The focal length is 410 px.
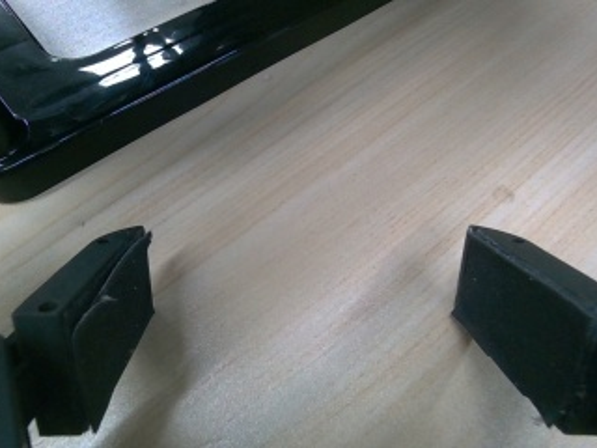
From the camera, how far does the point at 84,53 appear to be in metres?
0.140

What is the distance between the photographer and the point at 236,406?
91 millimetres

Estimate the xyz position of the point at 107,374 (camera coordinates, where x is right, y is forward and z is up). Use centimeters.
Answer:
(-3.3, 6.8, -2.6)

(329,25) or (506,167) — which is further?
(329,25)

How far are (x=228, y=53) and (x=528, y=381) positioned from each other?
0.117m

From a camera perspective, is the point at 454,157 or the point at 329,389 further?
the point at 454,157

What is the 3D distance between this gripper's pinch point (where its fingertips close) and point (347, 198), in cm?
2.1

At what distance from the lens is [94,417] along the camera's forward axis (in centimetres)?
6.3

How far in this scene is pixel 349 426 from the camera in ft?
0.299

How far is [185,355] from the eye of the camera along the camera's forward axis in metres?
0.095

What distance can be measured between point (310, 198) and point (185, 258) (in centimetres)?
3.9

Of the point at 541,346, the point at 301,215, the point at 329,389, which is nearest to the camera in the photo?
the point at 541,346

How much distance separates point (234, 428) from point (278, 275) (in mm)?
38

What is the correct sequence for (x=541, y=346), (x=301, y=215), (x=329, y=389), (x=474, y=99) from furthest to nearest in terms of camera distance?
(x=474, y=99) → (x=301, y=215) → (x=329, y=389) → (x=541, y=346)

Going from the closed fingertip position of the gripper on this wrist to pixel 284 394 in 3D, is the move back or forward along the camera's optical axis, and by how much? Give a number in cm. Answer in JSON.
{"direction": "back", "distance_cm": 2.1}

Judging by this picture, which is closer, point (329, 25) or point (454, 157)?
point (454, 157)

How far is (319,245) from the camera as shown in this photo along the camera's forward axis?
0.112 m

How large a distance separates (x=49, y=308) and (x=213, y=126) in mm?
84

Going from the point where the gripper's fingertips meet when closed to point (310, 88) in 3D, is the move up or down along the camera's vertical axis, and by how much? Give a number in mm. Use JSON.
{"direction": "up", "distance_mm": 54}

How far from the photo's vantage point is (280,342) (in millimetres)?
98

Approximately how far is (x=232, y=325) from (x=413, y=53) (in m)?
0.118

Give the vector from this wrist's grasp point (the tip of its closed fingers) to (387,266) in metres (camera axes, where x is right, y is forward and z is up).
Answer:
(0.023, -0.004, -0.004)

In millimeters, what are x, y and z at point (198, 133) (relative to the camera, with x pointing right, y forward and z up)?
(-32, 127, 29)

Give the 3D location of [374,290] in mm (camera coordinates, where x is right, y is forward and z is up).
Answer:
(19, 107, -17)

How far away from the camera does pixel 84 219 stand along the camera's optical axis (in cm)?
11.0

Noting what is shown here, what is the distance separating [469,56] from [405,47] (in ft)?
0.075

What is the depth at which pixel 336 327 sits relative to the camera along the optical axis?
0.101 m
